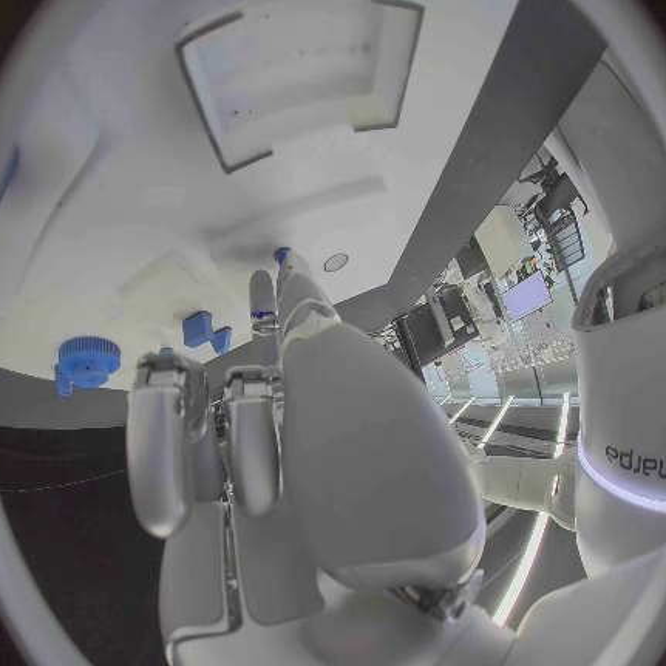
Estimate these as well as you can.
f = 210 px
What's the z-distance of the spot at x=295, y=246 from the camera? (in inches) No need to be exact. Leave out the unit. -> 5
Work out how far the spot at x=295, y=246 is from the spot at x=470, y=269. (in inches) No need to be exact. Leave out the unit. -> 104
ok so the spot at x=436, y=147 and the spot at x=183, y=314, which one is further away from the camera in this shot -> spot at x=183, y=314
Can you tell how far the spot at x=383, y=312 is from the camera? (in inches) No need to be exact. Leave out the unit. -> 18
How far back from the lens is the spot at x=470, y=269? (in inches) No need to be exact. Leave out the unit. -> 83
